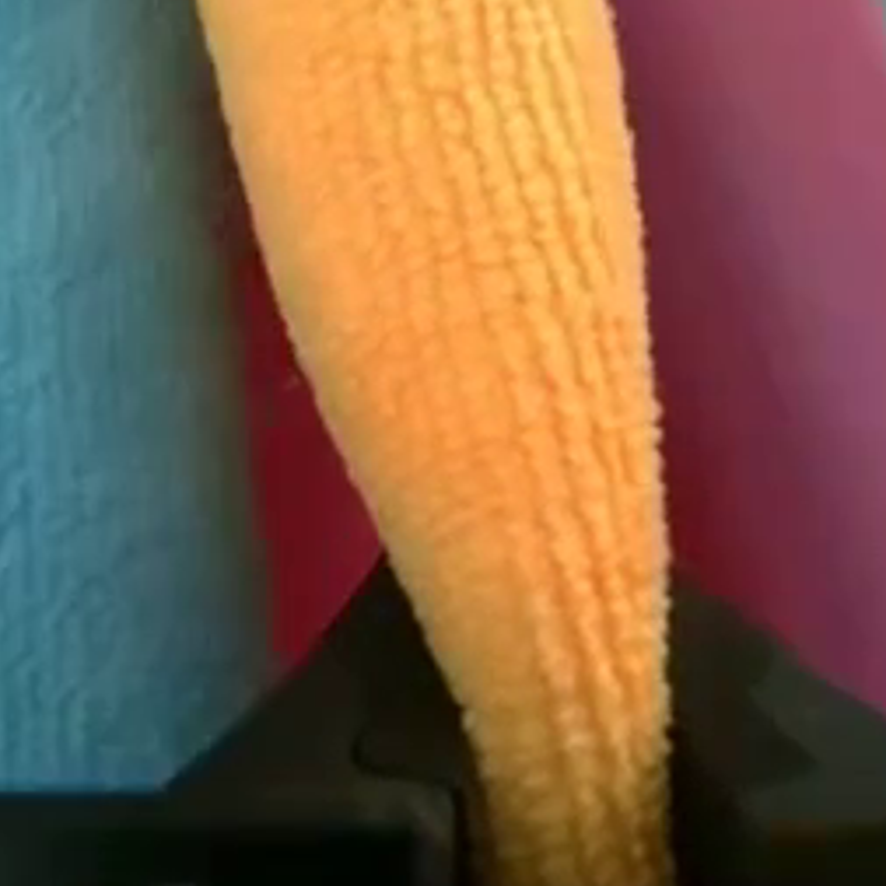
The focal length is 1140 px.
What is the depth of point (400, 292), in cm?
7.2
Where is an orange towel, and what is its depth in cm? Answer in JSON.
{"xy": [555, 810], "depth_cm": 6.7}
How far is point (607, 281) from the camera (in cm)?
7.3
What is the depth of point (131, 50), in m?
0.106
